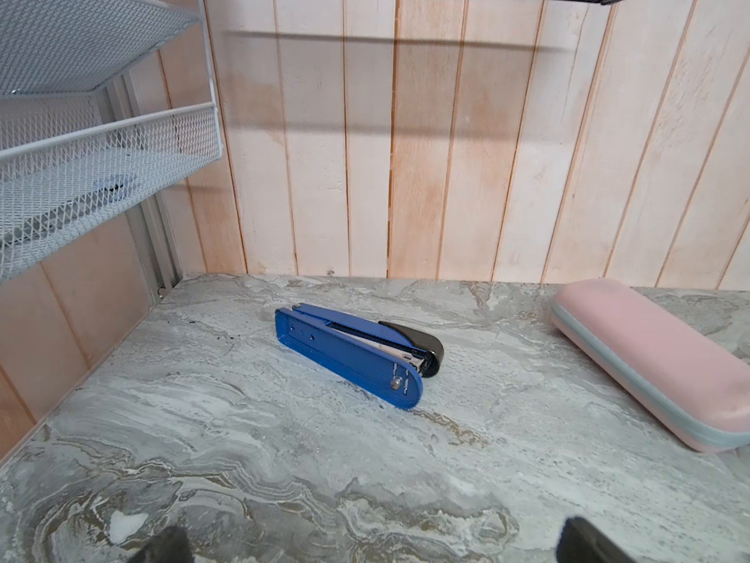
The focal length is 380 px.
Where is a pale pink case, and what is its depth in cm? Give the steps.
Pixel: (669, 361)
Opposite edges: (640, 403), (690, 326)
Size in pixels = √((690 - 640)² + (403 - 326)²) = 92 px
Physical size ≈ 7.1 cm
Depth = focal length · physical size / size in pixels = 380 · 7.1 / 92 = 29.3 cm
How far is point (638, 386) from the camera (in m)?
0.284
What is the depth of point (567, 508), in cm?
22.7
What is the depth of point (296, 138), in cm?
41.2
